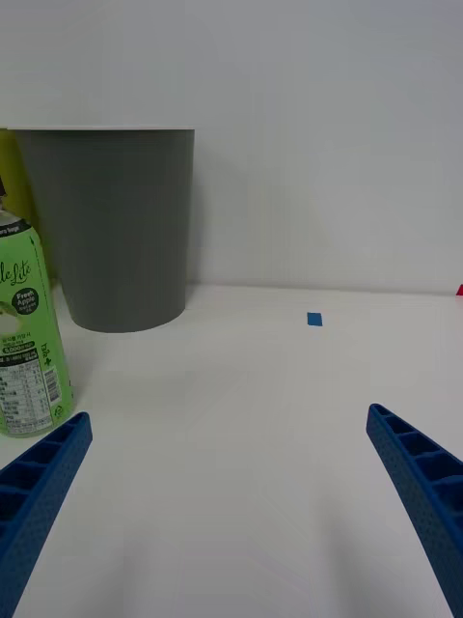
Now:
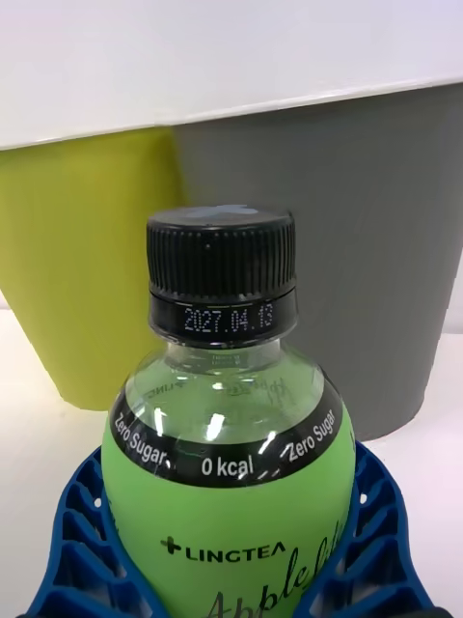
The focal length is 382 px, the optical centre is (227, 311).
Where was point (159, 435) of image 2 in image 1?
out of view
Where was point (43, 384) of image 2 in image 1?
out of view
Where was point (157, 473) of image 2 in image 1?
out of view
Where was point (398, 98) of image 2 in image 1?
[115, 132]
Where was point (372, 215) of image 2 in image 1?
[115, 188]
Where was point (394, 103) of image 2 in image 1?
[113, 134]
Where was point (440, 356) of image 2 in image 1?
[204, 295]
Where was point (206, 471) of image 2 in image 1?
out of view
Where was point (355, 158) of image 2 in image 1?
[100, 157]
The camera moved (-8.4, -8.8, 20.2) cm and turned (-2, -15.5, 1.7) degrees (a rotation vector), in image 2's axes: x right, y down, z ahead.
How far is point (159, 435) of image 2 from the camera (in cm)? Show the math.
Same point in image 1: out of view, so can't triangulate
Depth by eye ≈ 8.3 cm
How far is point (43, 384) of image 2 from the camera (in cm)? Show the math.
Same point in image 1: out of view, so can't triangulate
Depth by eye ≈ 40.4 cm
